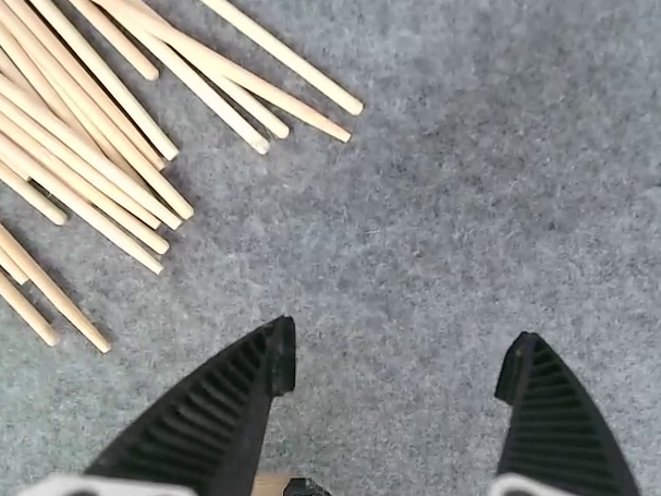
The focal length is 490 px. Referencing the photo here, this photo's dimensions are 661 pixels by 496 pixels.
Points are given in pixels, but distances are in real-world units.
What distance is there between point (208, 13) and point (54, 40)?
0.181 feet

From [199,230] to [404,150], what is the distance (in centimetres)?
8.8

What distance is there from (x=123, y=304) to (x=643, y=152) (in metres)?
0.22

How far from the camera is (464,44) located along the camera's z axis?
187 millimetres

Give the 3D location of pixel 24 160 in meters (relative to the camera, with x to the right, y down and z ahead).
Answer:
(-0.113, -0.032, 0.183)

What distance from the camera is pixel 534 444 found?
8.6 centimetres

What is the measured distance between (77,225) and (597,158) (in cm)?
20.8

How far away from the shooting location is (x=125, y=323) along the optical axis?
205 millimetres

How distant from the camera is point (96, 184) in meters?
0.18

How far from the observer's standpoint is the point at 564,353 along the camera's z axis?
212mm

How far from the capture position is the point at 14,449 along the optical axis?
0.21 m

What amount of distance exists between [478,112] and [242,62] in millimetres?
93

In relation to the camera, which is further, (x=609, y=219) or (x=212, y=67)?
(x=609, y=219)

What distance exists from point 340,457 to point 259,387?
131 millimetres

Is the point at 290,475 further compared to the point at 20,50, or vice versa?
the point at 290,475

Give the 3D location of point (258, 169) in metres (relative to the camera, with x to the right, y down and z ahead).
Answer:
(-0.028, -0.031, 0.194)

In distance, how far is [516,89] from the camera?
0.625 feet

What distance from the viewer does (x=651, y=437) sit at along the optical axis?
0.725 feet

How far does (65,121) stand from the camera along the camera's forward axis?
0.18 metres

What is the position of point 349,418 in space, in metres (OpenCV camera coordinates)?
(0.008, 0.075, 0.216)

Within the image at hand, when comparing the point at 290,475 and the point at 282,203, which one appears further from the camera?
the point at 290,475
